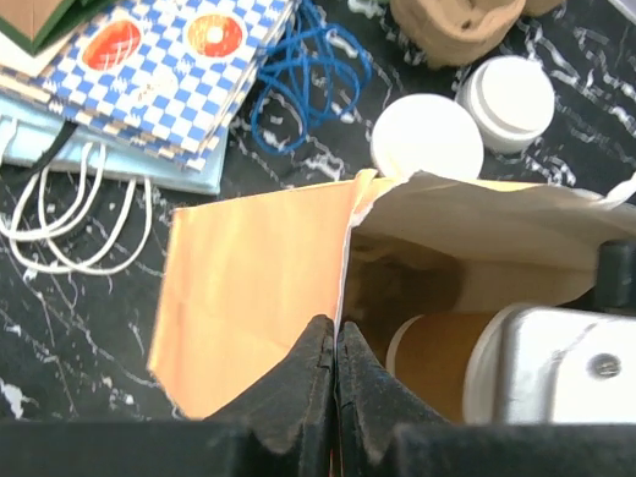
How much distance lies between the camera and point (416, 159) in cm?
39.8

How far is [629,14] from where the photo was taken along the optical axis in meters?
0.605

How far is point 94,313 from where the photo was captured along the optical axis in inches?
17.10

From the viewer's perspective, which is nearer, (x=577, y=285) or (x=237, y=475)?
(x=237, y=475)

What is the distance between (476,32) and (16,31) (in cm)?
37.0

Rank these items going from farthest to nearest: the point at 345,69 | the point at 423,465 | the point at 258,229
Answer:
the point at 345,69
the point at 258,229
the point at 423,465

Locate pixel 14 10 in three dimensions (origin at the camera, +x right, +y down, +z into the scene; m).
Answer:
(-0.228, -0.171, 0.414)

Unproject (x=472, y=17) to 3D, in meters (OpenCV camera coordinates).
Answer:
(0.151, -0.215, 0.517)

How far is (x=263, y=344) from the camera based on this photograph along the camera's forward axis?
17.4 centimetres

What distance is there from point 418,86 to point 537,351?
46.0 centimetres

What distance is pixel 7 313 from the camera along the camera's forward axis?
42.6 cm

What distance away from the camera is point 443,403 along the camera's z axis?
0.263 meters

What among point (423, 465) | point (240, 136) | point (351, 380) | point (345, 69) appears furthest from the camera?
point (345, 69)

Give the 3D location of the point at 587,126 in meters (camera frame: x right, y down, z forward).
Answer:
(0.287, -0.119, 0.552)

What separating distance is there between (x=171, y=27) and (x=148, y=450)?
450 mm

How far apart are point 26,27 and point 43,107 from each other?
0.187 feet

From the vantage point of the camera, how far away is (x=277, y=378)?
0.097 m

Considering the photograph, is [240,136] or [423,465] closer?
[423,465]

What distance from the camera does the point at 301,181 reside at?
49.0cm

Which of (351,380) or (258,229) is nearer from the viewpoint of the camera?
(351,380)

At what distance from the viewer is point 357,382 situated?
0.312ft

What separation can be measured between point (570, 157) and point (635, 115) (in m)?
0.102

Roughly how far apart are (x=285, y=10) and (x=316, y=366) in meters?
0.415
